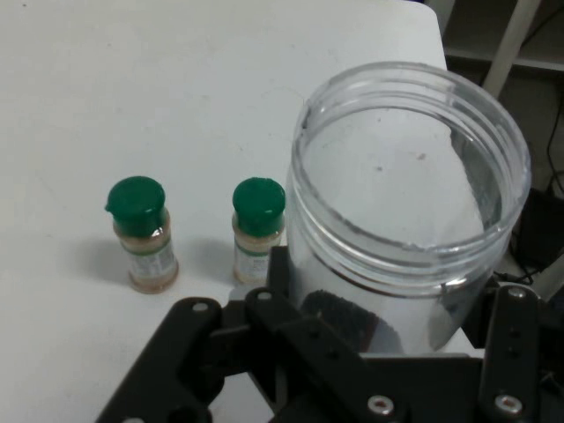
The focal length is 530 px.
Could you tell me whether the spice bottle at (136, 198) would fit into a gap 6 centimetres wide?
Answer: yes
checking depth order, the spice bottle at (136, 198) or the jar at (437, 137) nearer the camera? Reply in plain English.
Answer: Of the spice bottle at (136, 198) and the jar at (437, 137), the camera is closer to the jar.
